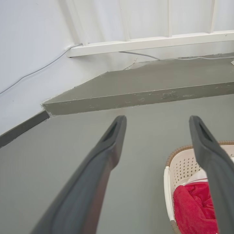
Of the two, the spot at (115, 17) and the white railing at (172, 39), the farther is the spot at (115, 17).
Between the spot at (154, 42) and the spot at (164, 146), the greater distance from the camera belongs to the spot at (154, 42).
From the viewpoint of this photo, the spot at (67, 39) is 71 centimetres away.
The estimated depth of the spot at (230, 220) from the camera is 5 centimetres.
